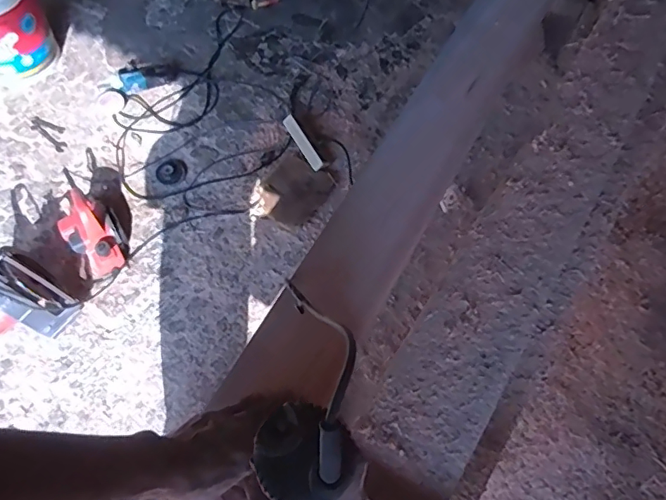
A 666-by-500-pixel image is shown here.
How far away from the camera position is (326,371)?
597 millimetres

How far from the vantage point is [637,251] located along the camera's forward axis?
119.6 cm

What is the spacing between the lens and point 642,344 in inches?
43.79

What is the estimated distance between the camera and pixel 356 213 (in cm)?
66.9

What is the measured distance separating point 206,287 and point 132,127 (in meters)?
0.635

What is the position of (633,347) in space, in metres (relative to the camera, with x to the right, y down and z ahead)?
(0.632, 0.209, 1.118)

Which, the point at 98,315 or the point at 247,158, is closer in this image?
the point at 98,315

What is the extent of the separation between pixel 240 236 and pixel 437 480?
104.4 cm

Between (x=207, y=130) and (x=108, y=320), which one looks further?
(x=207, y=130)

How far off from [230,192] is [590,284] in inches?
40.11

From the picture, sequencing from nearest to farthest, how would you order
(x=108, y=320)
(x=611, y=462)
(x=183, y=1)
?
(x=611, y=462)
(x=108, y=320)
(x=183, y=1)

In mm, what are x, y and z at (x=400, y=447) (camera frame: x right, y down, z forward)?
(80, 242, 618)

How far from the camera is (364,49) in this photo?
1.925m

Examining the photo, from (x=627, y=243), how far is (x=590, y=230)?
1.282ft

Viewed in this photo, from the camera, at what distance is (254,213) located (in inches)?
60.60

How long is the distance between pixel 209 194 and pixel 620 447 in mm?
1240

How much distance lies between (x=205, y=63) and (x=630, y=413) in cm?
163.7

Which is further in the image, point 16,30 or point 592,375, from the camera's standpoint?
point 16,30

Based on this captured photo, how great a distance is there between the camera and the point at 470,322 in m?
0.708

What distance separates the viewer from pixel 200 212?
1.547 m

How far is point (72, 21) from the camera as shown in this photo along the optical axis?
1.852m

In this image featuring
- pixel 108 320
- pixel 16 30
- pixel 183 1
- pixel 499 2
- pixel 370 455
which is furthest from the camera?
pixel 183 1

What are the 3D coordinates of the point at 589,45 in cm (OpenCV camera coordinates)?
(47.0, -37.5, 99.8)
